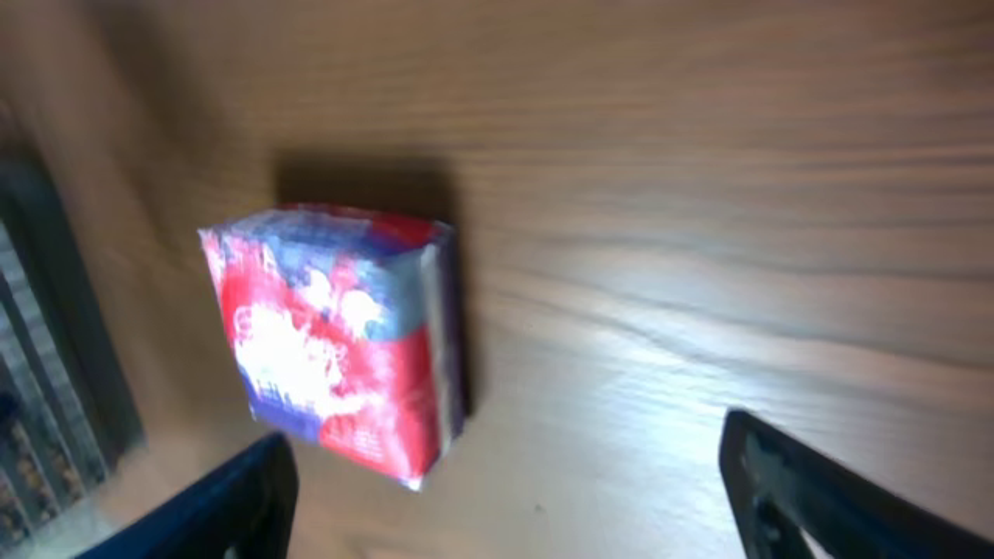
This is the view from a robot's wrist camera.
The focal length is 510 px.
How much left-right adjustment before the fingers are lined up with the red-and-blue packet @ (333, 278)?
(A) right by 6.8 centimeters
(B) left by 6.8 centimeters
B
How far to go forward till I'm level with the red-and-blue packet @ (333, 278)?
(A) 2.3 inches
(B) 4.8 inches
B
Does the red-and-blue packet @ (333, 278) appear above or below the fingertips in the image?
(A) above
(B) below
A
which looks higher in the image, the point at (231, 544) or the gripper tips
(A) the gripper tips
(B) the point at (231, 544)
A
